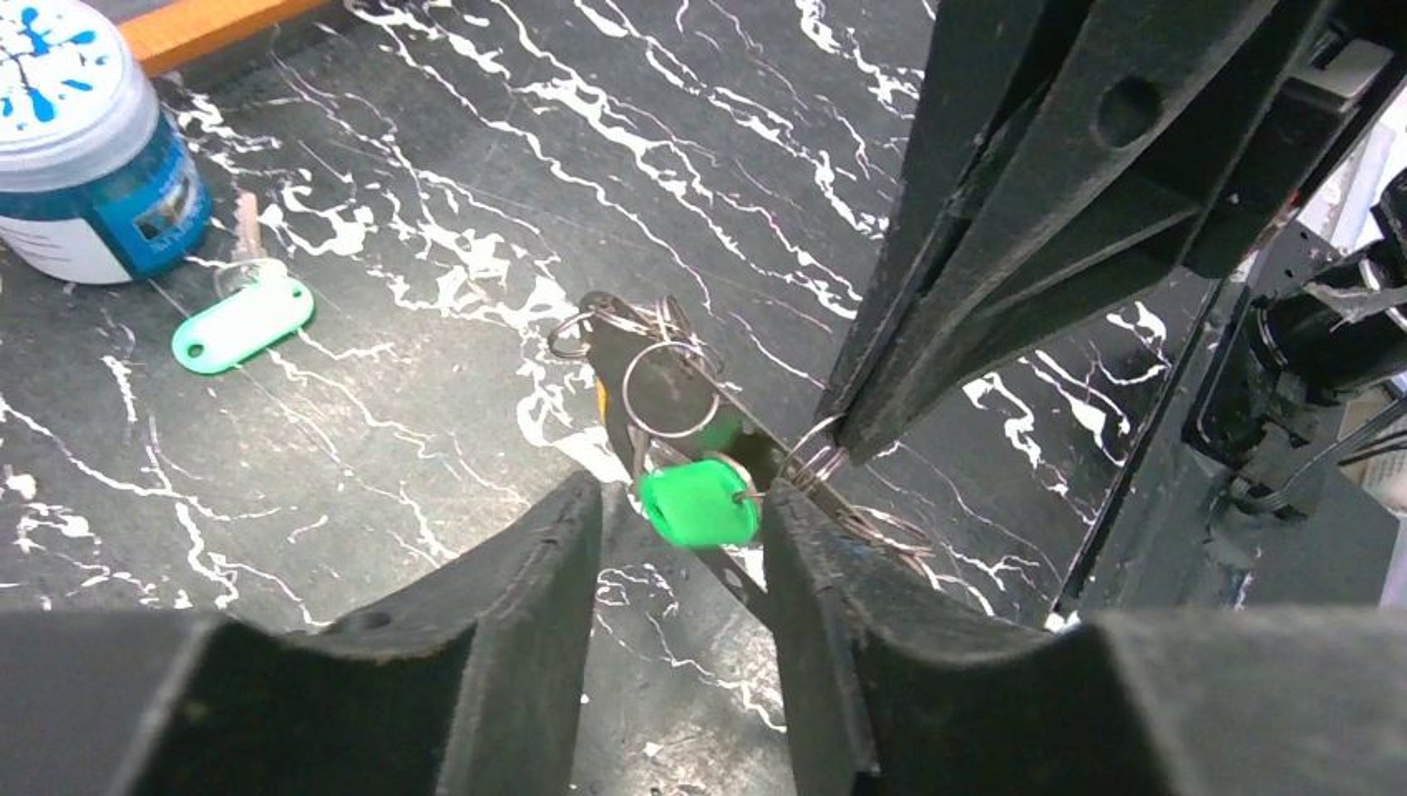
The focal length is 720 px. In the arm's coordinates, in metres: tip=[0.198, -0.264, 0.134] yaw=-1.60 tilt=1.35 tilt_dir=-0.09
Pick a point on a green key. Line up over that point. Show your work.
Green key: pixel (701, 518)
Going straight down, the gripper lands at: (600, 601)
Gap right in the image ≈ 0.010 m
Gap up in the image ≈ 0.001 m
Image right, in the arm's axes = (cos(yaw), sin(yaw)) = (cos(-1.60), sin(-1.60)) = (-0.029, -1.000)
Image up, in the arm's axes = (-sin(yaw), cos(yaw)) = (1.000, -0.029)
Move = gap right × image right + gap up × image up = 0.010 × (-0.029, -1.000) + 0.001 × (1.000, -0.029) = (0.001, -0.010) m
New position = tip + move = (0.198, -0.264) + (0.001, -0.010) = (0.199, -0.274) m
Length of the move = √(0.001² + (-0.010)²) = 0.010 m
Already lined up (within 0.02 m)? 0.010 < 0.02, so yes
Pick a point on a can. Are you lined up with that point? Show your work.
Can: pixel (105, 194)
Going straight down, the gripper lands at: (600, 601)
Gap right in the image ≈ -0.169 m
Gap up in the image ≈ 0.109 m
Image right, in the arm's axes = (cos(yaw), sin(yaw)) = (cos(-1.60), sin(-1.60)) = (-0.029, -1.000)
Image up, in the arm's axes = (-sin(yaw), cos(yaw)) = (1.000, -0.029)
Move = gap right × image right + gap up × image up = -0.169 × (-0.029, -1.000) + 0.109 × (1.000, -0.029) = (0.114, 0.166) m
New position = tip + move = (0.198, -0.264) + (0.114, 0.166) = (0.312, -0.098) m
Length of the move = √(0.114² + 0.166²) = 0.201 m
Lined up (within 0.02 m)? 0.201 ≥ 0.02, so no
